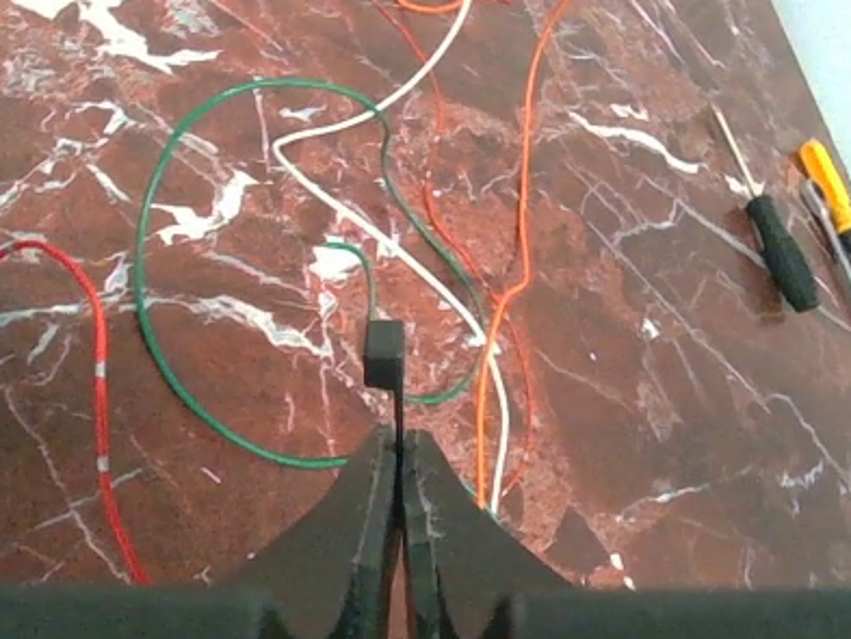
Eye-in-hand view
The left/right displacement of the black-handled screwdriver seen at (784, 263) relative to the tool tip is 22 cm to the right.
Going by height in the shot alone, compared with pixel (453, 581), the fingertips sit higher.
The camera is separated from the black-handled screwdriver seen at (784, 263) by 48 cm.
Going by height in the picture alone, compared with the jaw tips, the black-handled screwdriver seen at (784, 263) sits higher.
